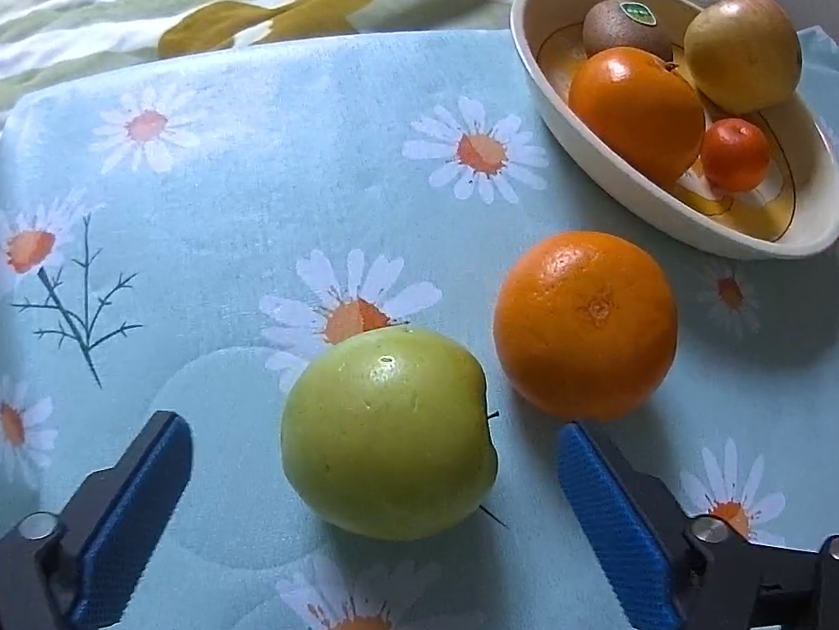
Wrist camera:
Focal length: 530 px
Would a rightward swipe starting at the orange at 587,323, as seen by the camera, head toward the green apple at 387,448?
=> no
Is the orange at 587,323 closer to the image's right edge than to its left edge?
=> yes
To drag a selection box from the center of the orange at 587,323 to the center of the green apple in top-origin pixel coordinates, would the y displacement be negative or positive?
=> positive
